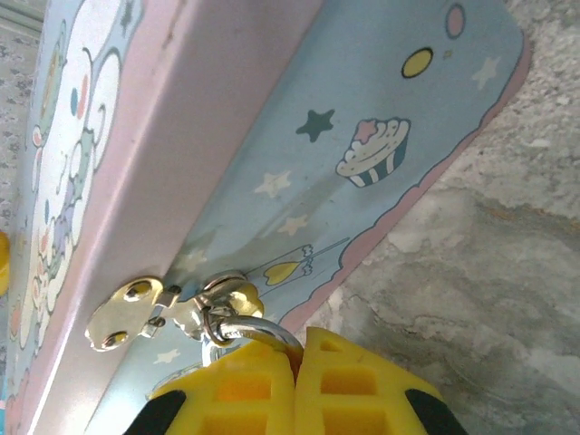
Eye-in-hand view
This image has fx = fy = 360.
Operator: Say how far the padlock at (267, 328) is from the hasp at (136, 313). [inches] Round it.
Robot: ~1 in
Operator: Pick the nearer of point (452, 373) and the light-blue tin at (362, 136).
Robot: The light-blue tin at (362, 136)
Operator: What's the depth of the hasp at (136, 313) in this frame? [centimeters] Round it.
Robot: ~7 cm
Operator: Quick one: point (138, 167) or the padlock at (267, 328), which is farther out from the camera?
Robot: The padlock at (267, 328)
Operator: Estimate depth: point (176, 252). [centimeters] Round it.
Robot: ~6 cm
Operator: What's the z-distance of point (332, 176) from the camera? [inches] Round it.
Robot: ~3 in
